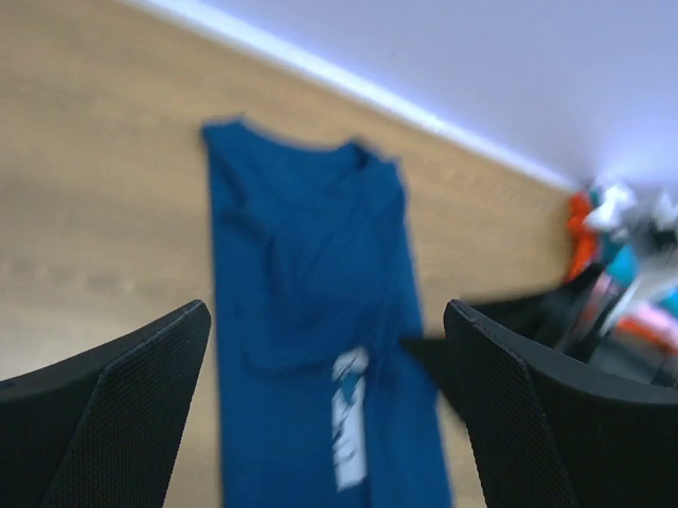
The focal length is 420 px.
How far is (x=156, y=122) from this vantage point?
403 millimetres

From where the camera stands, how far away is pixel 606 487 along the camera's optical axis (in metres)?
0.063

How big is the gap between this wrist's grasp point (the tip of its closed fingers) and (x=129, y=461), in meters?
0.074

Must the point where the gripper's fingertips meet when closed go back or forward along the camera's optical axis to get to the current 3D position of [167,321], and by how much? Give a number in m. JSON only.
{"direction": "back", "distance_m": 0.025}

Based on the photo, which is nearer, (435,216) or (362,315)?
(362,315)

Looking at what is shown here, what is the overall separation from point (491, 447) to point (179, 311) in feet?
0.332

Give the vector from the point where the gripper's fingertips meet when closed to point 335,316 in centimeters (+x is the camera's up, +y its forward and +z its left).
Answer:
(-3.8, 26.2, 0.0)

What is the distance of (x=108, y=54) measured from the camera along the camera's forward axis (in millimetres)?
405

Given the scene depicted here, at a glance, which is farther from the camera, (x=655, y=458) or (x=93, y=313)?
(x=93, y=313)

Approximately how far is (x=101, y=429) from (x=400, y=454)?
13.91 inches

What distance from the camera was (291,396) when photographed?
0.369 metres

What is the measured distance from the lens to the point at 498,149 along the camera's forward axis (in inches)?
25.05

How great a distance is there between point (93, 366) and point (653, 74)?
65.8 centimetres

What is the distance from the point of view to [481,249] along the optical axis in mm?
547

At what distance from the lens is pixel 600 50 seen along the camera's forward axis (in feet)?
1.590

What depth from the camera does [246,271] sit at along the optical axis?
1.282 feet

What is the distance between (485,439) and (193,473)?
284 mm

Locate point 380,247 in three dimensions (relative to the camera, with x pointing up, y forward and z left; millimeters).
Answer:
(13, 466, -44)

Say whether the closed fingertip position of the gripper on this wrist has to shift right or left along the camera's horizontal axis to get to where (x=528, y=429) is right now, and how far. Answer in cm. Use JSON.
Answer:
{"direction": "right", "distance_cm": 4.5}

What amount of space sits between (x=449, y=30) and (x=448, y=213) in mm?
216

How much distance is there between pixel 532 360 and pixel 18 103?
0.442 meters

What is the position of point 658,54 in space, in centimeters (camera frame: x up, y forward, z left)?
(24.1, 48.4, -37.3)

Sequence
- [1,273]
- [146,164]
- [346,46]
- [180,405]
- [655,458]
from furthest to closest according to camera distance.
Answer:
1. [346,46]
2. [146,164]
3. [1,273]
4. [180,405]
5. [655,458]

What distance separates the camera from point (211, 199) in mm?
401

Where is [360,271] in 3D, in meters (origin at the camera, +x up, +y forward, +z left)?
(-0.013, 0.440, -0.020)

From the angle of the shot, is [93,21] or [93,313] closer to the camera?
[93,313]

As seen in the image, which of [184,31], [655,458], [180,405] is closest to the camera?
[655,458]
